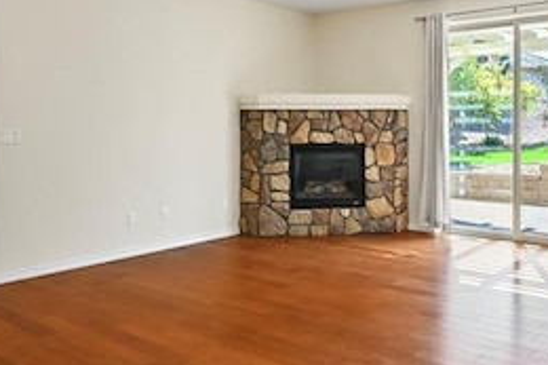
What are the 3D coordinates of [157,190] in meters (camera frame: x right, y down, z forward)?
(-1.10, 0.04, 5.65)

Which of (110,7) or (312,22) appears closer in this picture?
(110,7)

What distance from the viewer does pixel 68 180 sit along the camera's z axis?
195 inches

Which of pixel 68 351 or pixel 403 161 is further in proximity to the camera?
pixel 403 161

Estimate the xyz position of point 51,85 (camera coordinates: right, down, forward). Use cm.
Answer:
(-181, -82, 476)

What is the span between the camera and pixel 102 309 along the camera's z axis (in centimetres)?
396

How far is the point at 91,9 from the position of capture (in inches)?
195

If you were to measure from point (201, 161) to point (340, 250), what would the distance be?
1693mm

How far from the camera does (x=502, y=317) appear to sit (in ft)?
11.9

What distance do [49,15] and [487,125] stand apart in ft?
14.3

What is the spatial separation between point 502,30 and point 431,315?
347cm

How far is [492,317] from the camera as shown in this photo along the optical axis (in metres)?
3.64

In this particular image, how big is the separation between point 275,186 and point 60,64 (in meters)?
2.56

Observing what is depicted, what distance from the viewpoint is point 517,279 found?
445cm

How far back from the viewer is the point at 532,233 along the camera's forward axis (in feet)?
18.8

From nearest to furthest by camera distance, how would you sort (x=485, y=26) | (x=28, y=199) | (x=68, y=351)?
(x=68, y=351) < (x=28, y=199) < (x=485, y=26)

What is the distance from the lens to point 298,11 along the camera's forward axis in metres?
7.02

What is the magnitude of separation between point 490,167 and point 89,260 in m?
4.03

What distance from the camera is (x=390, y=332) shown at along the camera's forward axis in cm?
344

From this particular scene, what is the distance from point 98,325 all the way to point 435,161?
4.01m

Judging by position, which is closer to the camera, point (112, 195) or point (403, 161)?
point (112, 195)

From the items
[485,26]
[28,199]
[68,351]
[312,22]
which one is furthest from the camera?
[312,22]

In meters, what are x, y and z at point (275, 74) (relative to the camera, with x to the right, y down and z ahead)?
(0.03, -1.33, 6.83)
